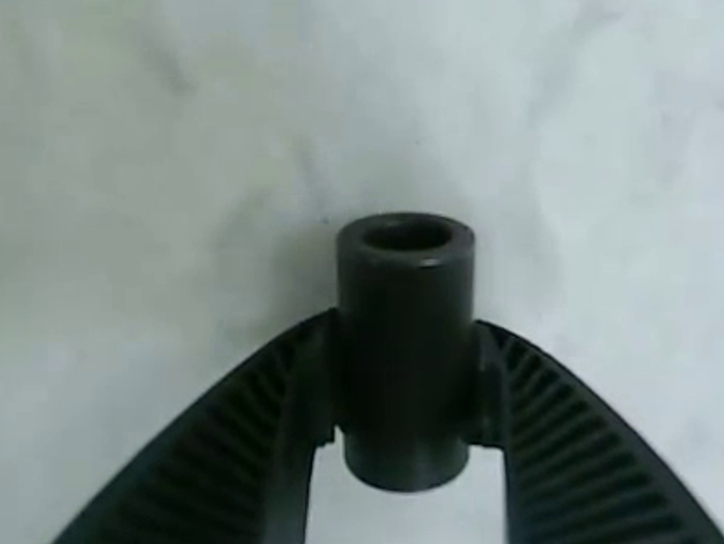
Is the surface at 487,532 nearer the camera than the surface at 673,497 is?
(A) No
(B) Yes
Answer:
(A) No
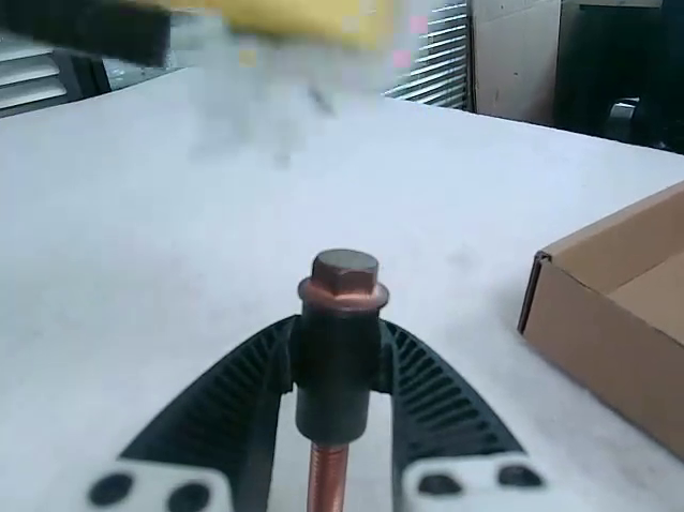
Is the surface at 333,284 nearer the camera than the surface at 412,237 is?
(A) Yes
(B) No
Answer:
(A) Yes
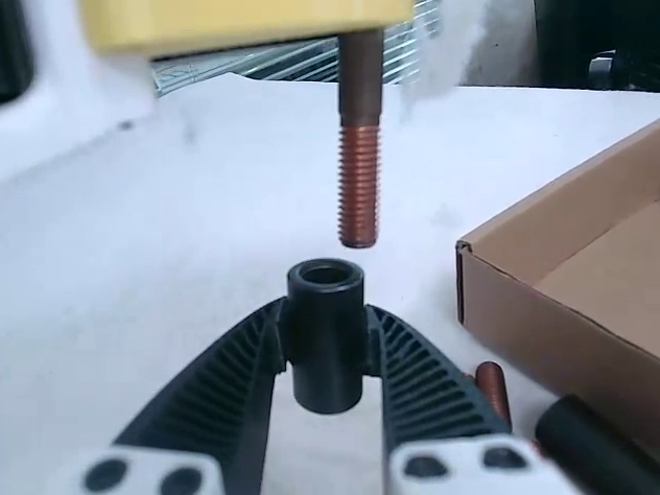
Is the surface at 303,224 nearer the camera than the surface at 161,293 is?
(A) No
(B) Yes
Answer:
(A) No
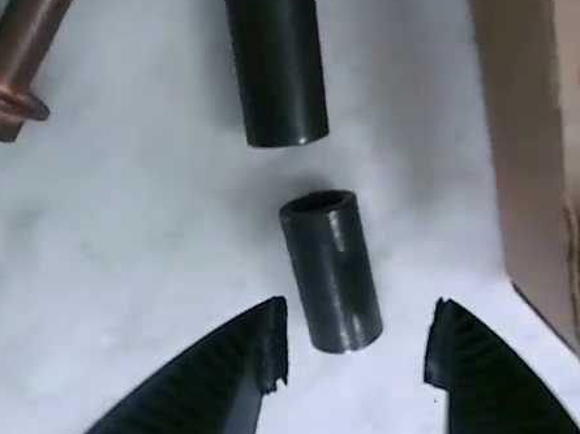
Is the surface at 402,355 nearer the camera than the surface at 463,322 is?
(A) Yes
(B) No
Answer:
(B) No
